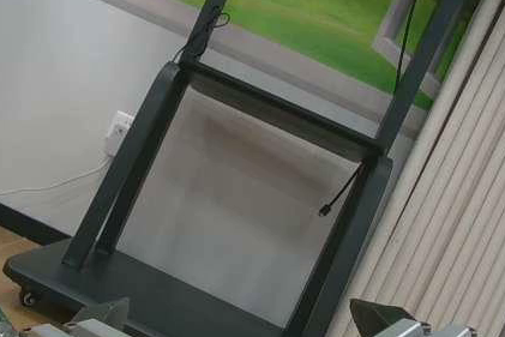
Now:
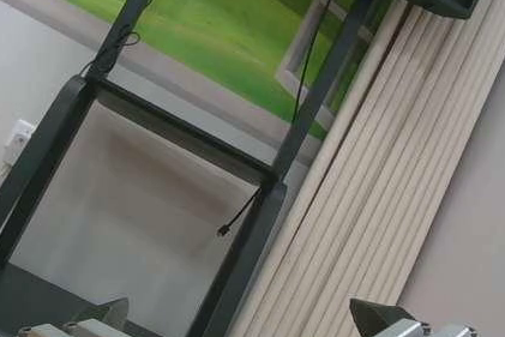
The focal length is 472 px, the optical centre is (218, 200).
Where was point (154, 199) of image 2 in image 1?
[251, 182]
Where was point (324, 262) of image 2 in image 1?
[436, 240]
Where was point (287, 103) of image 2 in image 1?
[387, 73]
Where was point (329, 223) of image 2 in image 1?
[440, 199]
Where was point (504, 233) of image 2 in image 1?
out of view
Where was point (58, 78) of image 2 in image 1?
[152, 68]
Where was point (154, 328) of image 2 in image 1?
[258, 312]
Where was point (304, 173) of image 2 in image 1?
[409, 146]
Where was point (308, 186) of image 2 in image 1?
[415, 160]
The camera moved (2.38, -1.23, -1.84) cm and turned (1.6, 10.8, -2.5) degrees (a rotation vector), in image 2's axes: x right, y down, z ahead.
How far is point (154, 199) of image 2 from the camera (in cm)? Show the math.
Same point in image 1: (251, 182)
Lens distortion: small
Without the rotation = (251, 182) rotated by (-1.6, -10.8, 2.5) degrees = (162, 195)
Parallax in x = 162 - 154 = 8 px, too small to triangulate
Depth ≈ 130.5 cm
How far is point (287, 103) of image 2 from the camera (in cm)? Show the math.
Same point in image 1: (387, 73)
Lens distortion: small
Without the rotation = (387, 73) rotated by (-1.6, -10.8, 2.5) degrees = (296, 98)
Parallax in x = 296 - 287 = 9 px, too small to triangulate
Depth ≈ 135.3 cm
